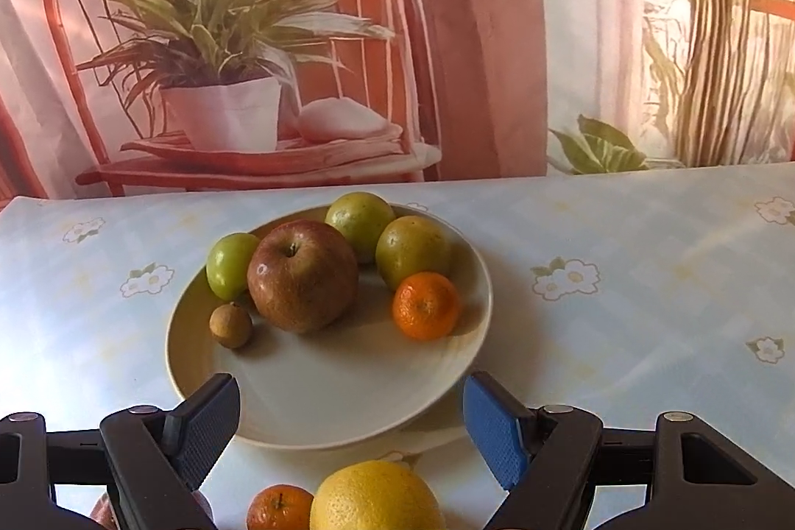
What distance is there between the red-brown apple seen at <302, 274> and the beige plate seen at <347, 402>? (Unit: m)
About 0.073 m.
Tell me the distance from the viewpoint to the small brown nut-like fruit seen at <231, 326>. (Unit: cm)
About 32.3 cm.
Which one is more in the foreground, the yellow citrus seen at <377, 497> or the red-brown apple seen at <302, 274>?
The yellow citrus.
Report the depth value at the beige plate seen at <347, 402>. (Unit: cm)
About 28.9 cm.
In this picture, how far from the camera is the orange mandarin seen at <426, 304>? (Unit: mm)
About 294 mm.
